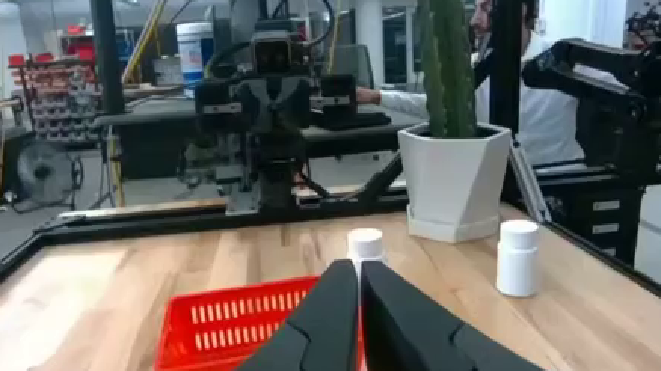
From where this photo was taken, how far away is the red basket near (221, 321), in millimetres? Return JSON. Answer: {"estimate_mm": 407}
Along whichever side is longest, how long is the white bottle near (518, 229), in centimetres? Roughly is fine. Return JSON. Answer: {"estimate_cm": 7}
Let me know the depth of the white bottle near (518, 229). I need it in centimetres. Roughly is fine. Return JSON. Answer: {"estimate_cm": 48}
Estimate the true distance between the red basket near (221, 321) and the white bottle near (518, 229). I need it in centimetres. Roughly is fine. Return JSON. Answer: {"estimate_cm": 30}
